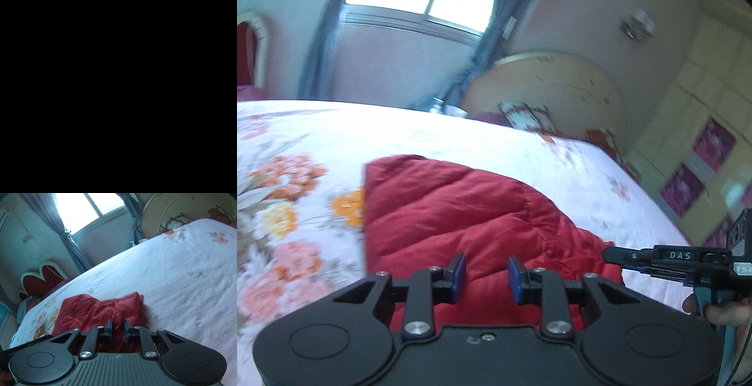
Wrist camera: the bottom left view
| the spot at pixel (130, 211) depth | 1.02 metres |
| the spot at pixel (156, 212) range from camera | 1.02 metres |
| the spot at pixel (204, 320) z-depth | 0.15 metres |
